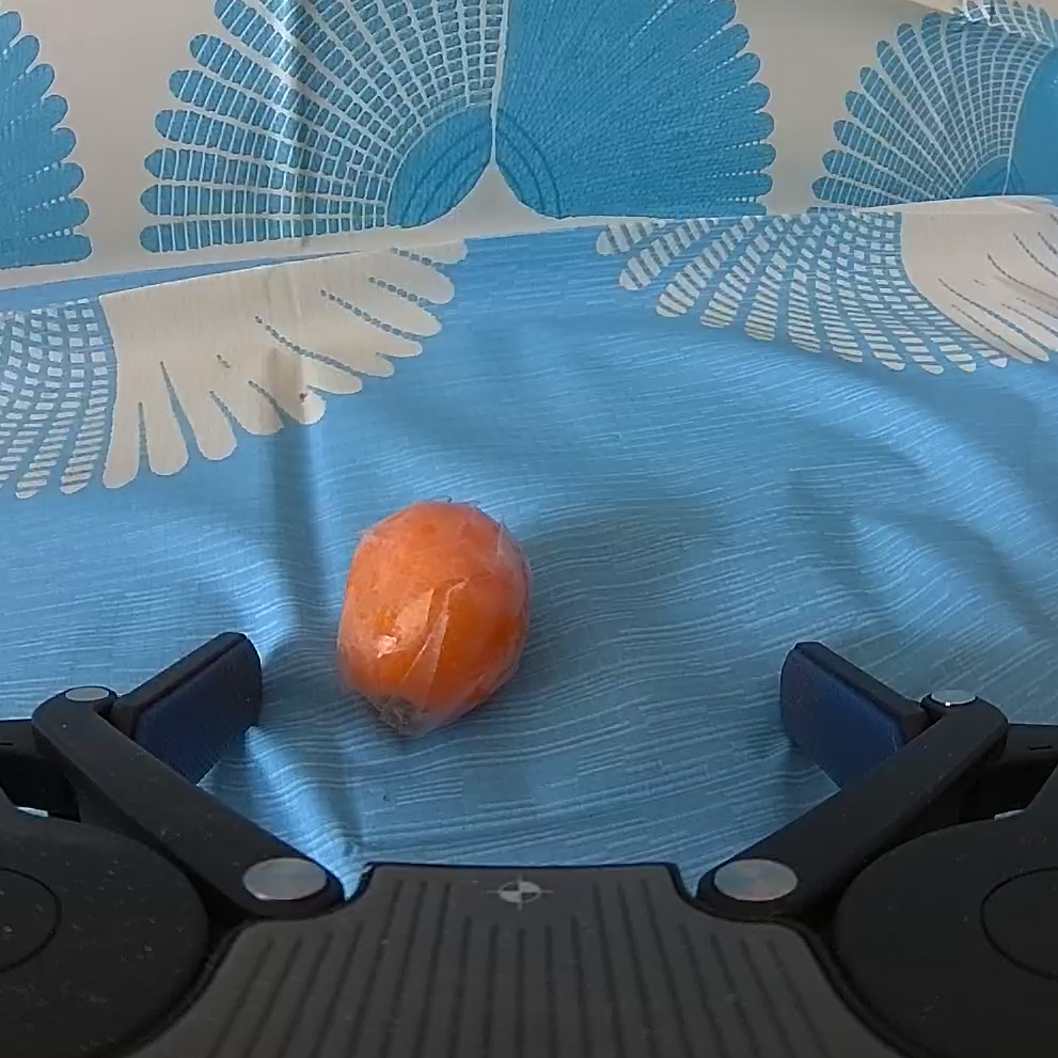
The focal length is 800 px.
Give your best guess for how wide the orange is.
33 mm
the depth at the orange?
130 mm
